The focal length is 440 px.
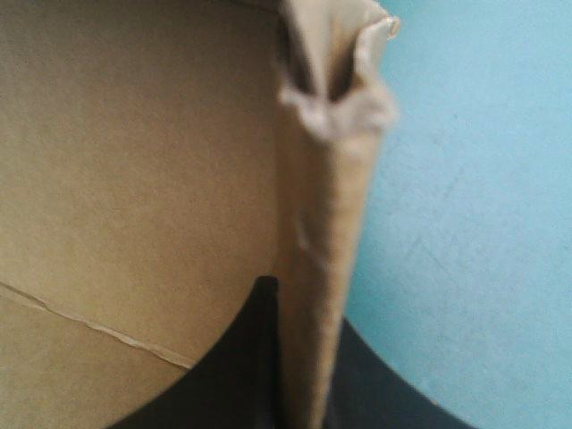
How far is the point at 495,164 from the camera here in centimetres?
28.2

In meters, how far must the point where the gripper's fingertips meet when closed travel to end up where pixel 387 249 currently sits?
0.18

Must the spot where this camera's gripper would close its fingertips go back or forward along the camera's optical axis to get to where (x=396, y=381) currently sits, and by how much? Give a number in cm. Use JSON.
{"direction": "back", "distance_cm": 4.9}

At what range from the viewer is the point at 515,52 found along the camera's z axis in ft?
0.95

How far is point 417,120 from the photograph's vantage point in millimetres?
293

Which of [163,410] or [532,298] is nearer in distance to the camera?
[163,410]

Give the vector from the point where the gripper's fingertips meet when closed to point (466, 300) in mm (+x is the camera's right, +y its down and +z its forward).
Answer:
(111, 34, 152)

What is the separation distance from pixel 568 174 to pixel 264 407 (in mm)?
279

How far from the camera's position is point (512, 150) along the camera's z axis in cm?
28.1

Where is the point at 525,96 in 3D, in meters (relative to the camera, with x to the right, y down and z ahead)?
(0.153, -0.062, 0.284)

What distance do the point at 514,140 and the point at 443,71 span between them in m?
0.06

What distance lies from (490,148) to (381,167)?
0.07 m

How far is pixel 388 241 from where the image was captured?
11.29 inches

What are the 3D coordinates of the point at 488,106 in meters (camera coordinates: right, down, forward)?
(0.131, -0.056, 0.286)

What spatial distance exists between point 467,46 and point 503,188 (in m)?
0.10

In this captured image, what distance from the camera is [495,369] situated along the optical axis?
26.7 centimetres

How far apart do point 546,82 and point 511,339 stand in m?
0.16

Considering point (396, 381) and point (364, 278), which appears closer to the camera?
point (396, 381)

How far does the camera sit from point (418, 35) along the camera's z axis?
0.30m

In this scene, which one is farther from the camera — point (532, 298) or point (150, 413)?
point (532, 298)

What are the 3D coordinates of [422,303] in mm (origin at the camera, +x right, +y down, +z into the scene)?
(86, 69, 278)

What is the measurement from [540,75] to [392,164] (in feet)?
0.35

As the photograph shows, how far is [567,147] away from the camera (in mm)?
276

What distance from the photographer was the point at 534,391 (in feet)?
0.86

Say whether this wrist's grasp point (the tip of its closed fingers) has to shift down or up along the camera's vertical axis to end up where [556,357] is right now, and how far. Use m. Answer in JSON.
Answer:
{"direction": "down", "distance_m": 0.065}
